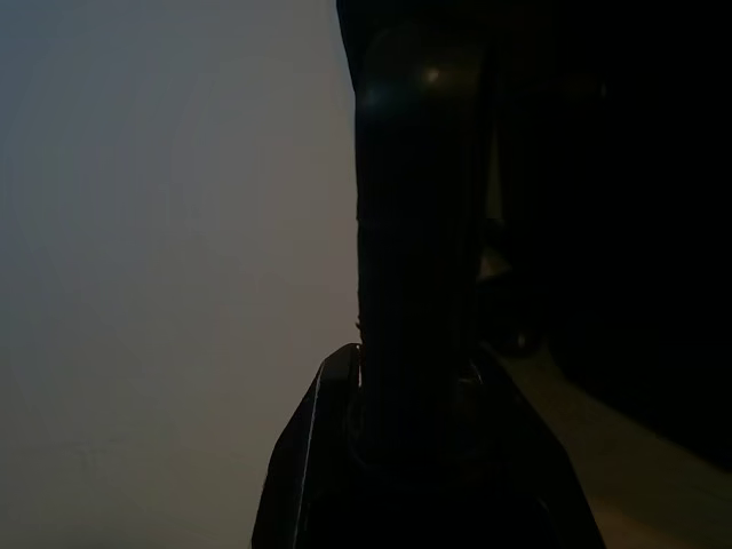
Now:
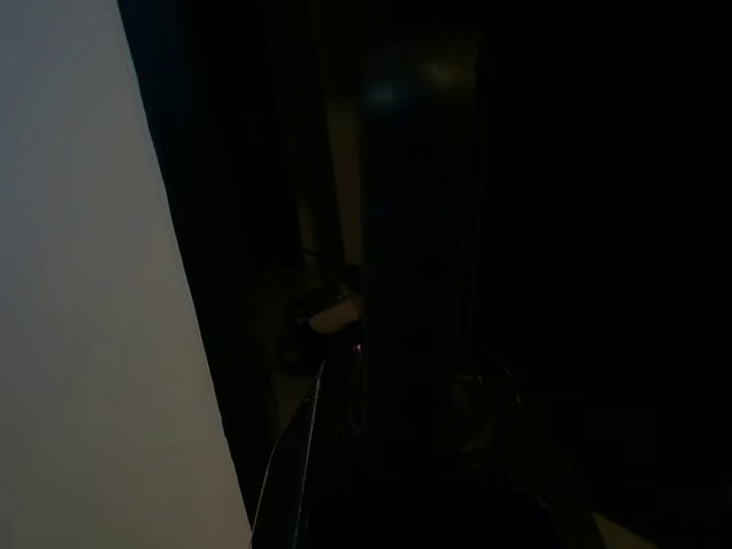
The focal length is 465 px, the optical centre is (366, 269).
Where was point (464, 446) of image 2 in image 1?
on the gripper
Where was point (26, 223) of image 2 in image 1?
[207, 172]
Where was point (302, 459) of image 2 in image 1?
on the gripper
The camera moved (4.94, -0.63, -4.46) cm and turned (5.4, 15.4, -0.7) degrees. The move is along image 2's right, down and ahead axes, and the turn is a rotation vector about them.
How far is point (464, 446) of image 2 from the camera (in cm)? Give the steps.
Same point in image 1: it moves with the camera, so can't triangulate
Depth by eye ≈ 6.5 cm
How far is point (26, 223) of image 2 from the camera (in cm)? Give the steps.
Same point in image 1: (207, 172)
Lens distortion: small
With the camera's turn undone = (207, 172) rotated by (-5.4, -15.4, 0.7) degrees = (55, 204)
Parallax in x = 55 - 26 = 29 px
Pixels from centre = 55 - 366 = -311 px
Depth = (focal length × move right - pixels from centre × move ahead) / parallax = (465 × 4.94 - (-311) × (-4.46)) / 29 = (2297.1 - 1387.06) / 29 = 910.04 / 29 = 31.4 cm
